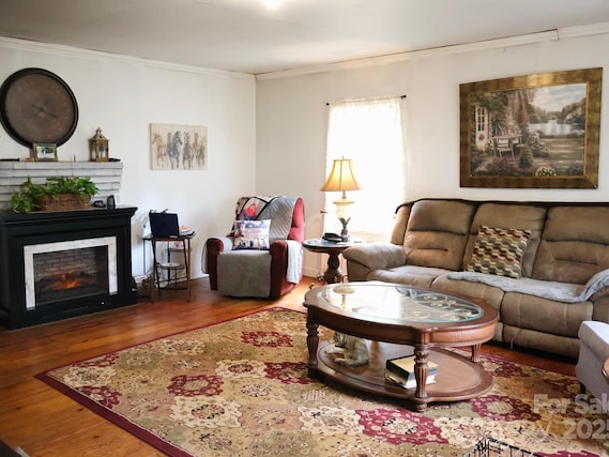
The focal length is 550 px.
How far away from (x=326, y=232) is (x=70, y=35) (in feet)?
9.82

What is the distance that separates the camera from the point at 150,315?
4876 mm

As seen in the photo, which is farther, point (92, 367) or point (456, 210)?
point (456, 210)

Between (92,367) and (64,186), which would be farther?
(64,186)

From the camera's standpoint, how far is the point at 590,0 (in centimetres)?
365

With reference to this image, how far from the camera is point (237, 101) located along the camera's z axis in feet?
21.8

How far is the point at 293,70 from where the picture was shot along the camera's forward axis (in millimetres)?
6335

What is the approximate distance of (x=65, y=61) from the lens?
509 centimetres

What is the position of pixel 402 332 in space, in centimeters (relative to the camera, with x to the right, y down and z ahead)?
(53, 56, 297)

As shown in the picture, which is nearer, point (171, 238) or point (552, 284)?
point (552, 284)

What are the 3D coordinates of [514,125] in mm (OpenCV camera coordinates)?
(1816, -889, 4790)

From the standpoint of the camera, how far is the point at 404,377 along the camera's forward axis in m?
3.13

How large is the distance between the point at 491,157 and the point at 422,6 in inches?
66.7

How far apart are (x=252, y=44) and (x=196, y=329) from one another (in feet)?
8.43

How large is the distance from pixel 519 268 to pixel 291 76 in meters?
3.47

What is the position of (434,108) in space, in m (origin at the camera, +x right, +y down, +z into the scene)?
(1.24, -1.15, 5.29)

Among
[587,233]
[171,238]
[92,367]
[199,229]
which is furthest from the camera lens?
[199,229]

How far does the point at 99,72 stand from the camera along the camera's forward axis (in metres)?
5.34

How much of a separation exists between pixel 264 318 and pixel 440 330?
2.13 m

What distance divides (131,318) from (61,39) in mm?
2489

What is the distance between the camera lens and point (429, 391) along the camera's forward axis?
309 centimetres

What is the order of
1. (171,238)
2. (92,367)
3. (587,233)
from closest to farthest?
(92,367) < (587,233) < (171,238)

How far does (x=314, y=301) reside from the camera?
11.4 ft
